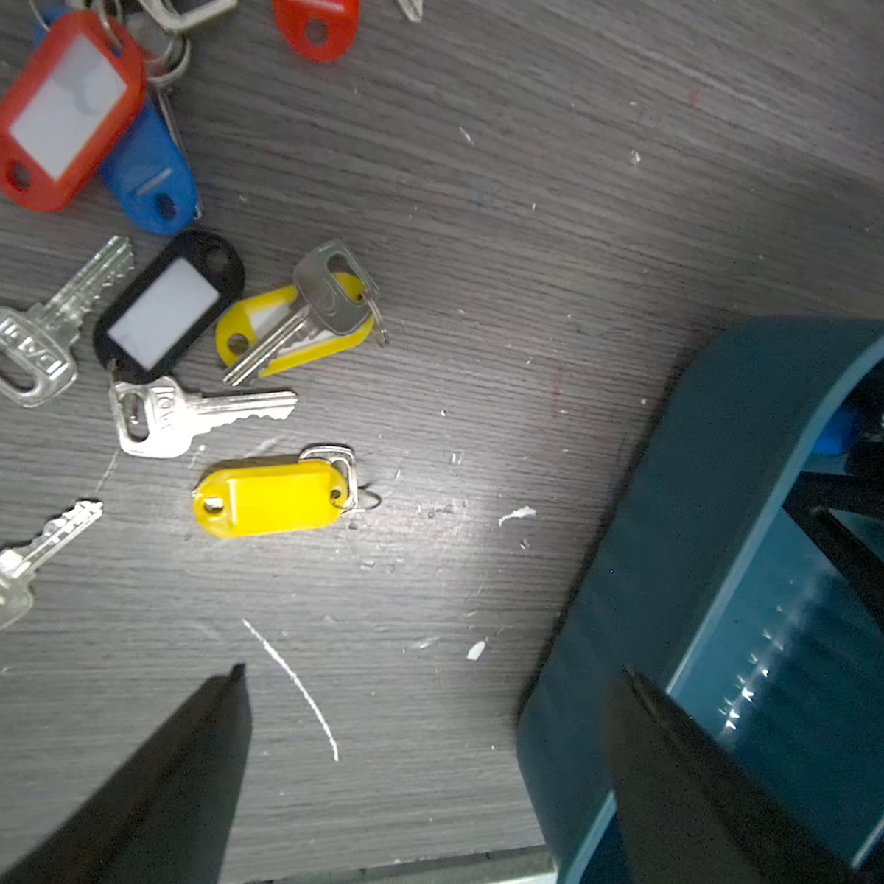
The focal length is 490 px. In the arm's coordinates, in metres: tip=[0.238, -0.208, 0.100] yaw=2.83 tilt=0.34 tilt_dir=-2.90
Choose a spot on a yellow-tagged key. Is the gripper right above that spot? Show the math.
Yellow-tagged key: at (298, 495)
Going straight down, the gripper lands at: (344, 512)
Offset right in the picture: about -0.015 m
Offset up in the picture: about 0.008 m
Picture right, in the arm's axes = (cos(yaw), sin(yaw)) = (cos(2.83), sin(2.83)) = (-0.952, 0.307)
Picture up, in the arm's axes = (-sin(yaw), cos(yaw)) = (-0.307, -0.952)
Move = offset right * picture right + offset up * picture up = -0.015 * (-0.952, 0.307) + 0.008 * (-0.307, -0.952) = (0.012, -0.012) m
Goal = tip + move = (0.238, -0.208) + (0.012, -0.012) = (0.250, -0.220) m
Length of the move = sqrt(0.012^2 + (-0.012)^2) = 0.017 m
Lined up (within 0.02 m)? 0.017 < 0.02, so yes
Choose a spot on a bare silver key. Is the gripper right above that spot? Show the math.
Bare silver key: at (161, 415)
Going straight down, the gripper lands at: (344, 512)
Offset right in the picture: about -0.054 m
Offset up in the picture: about 0.036 m
Picture right, in the arm's axes = (cos(yaw), sin(yaw)) = (cos(2.83), sin(2.83)) = (-0.952, 0.307)
Picture up, in the arm's axes = (-sin(yaw), cos(yaw)) = (-0.307, -0.952)
Move = offset right * picture right + offset up * picture up = -0.054 * (-0.952, 0.307) + 0.036 * (-0.307, -0.952) = (0.040, -0.051) m
Goal = tip + move = (0.238, -0.208) + (0.040, -0.051) = (0.278, -0.259) m
Length of the move = sqrt(0.040^2 + (-0.051)^2) = 0.065 m
Lined up (within 0.02 m)? 0.065 >= 0.02, so no
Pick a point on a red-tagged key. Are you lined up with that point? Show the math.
Red-tagged key: at (73, 102)
Going straight down, the gripper lands at: (344, 512)
Offset right in the picture: about -0.061 m
Offset up in the picture: about 0.111 m
Picture right, in the arm's axes = (cos(yaw), sin(yaw)) = (cos(2.83), sin(2.83)) = (-0.952, 0.307)
Picture up, in the arm's axes = (-sin(yaw), cos(yaw)) = (-0.307, -0.952)
Move = offset right * picture right + offset up * picture up = -0.061 * (-0.952, 0.307) + 0.111 * (-0.307, -0.952) = (0.024, -0.124) m
Goal = tip + move = (0.238, -0.208) + (0.024, -0.124) = (0.262, -0.332) m
Length of the move = sqrt(0.024^2 + (-0.124)^2) = 0.126 m
Lined up (within 0.02 m)? 0.126 >= 0.02, so no
